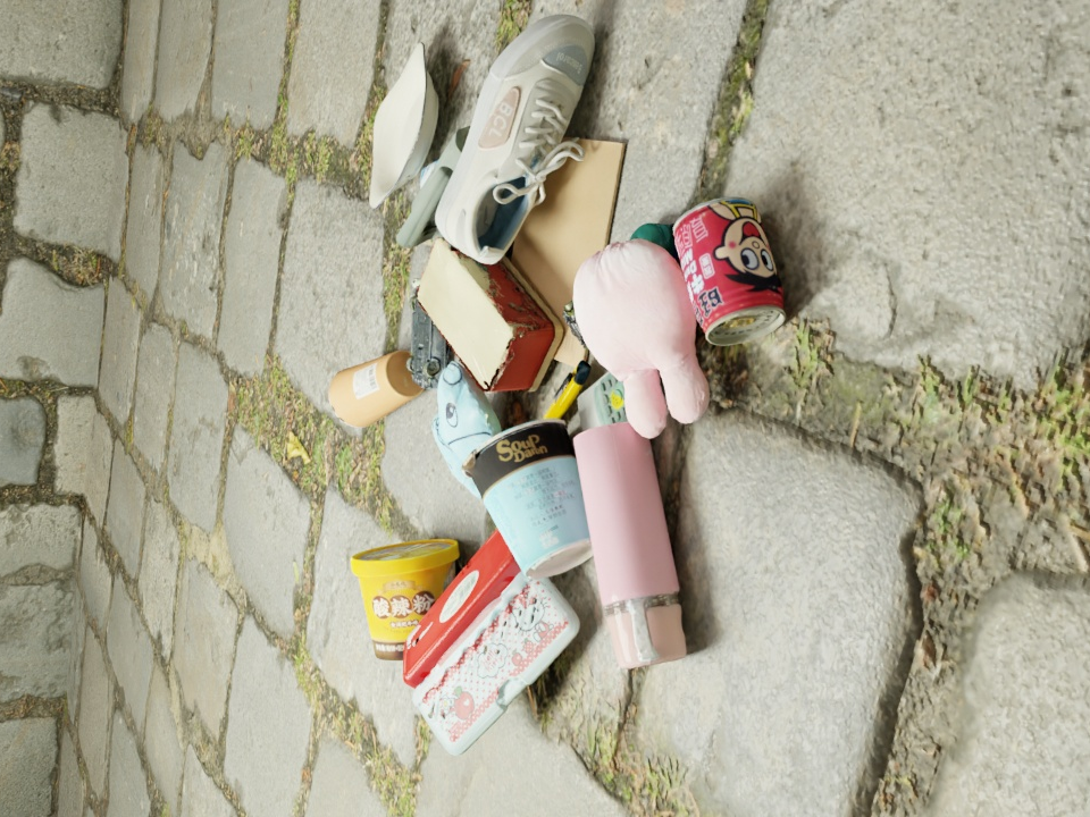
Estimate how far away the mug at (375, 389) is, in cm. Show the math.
Opposite edges: (330, 406), (412, 377)
Actual size across the view ~ 10.5 cm
Size in pixels = sqrt((412 - 330)**2 + (406 - 377)**2) = 87 px
Focal length ~ 1040 px
Distance from the camera = focal length * actual size / size in pixels = 1040 * 10.5 / 87 = 125.5 cm
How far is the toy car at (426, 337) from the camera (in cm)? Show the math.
Opposite edges: (417, 286), (413, 380)
Actual size across the view ~ 10.8 cm
Size in pixels = sqrt((417 - 413)**2 + (380 - 286)**2) = 94 px
Distance from the camera = focal length * actual size / size in pixels = 1040 * 10.8 / 94 = 119.5 cm
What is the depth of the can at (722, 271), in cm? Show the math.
Opposite edges: (708, 200), (751, 340)
Actual size across the view ~ 11.0 cm
Size in pixels = sqrt((751 - 708)**2 + (340 - 200)**2) = 146 px
Distance from the camera = focal length * actual size / size in pixels = 1040 * 11.0 / 146 = 78.4 cm
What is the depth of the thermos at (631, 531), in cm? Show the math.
Opposite edges: (612, 425), (651, 664)
Actual size across the view ~ 20.0 cm
Size in pixels = sqrt((651 - 612)**2 + (664 - 425)**2) = 242 px
Distance from the camera = focal length * actual size / size in pixels = 1040 * 20.0 / 242 = 86.0 cm
